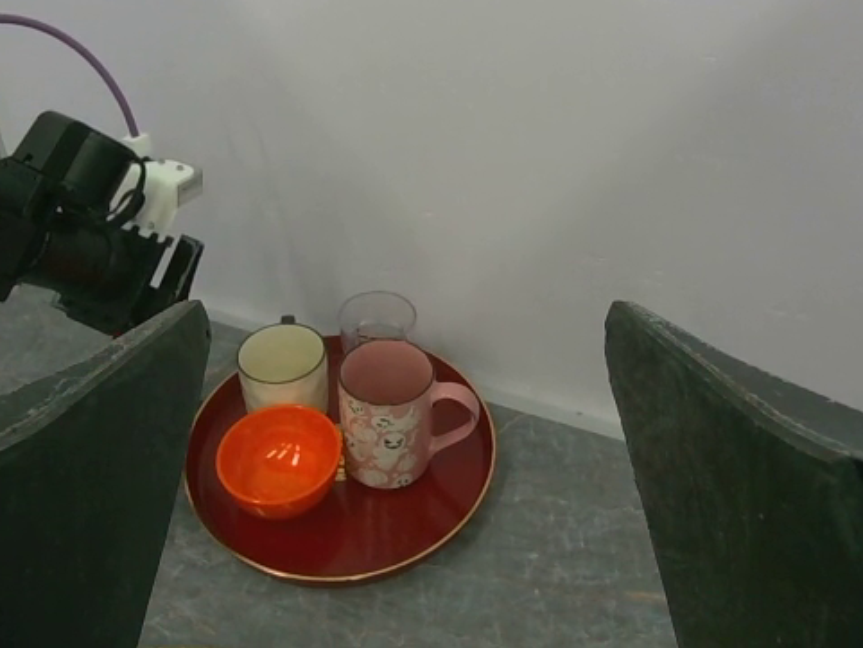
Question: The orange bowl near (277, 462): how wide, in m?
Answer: Roughly 0.108 m.

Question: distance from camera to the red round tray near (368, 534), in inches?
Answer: Roughly 24.4 in.

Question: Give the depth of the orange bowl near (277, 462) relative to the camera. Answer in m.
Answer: The orange bowl near (277, 462) sits about 0.650 m away.

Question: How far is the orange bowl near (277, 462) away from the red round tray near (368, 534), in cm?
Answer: approx 10.7 cm

